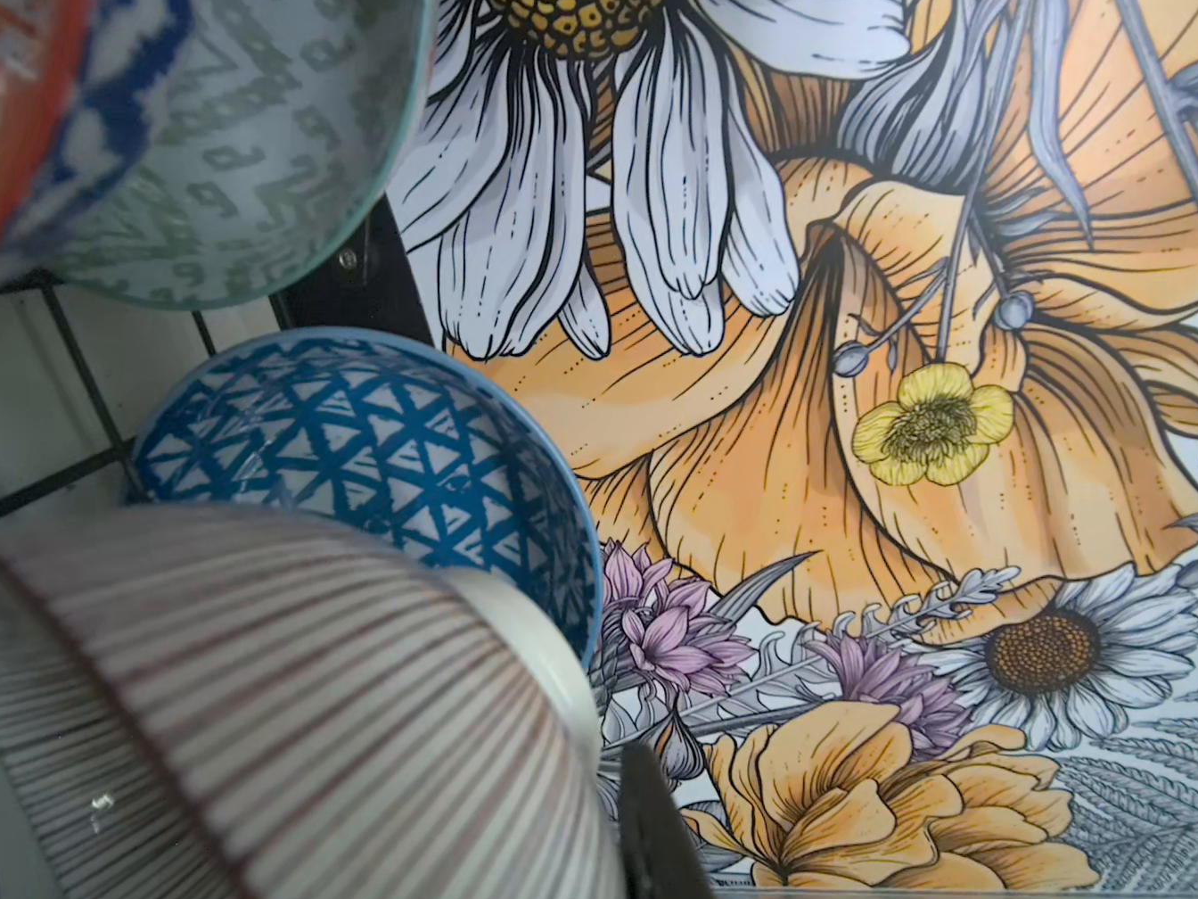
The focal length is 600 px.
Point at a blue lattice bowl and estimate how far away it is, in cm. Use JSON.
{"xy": [343, 424], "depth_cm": 17.7}
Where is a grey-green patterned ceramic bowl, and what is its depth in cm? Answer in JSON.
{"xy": [296, 94], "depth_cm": 15.2}
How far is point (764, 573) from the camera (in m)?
0.320
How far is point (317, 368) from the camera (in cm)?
15.1
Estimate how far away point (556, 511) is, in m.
0.156
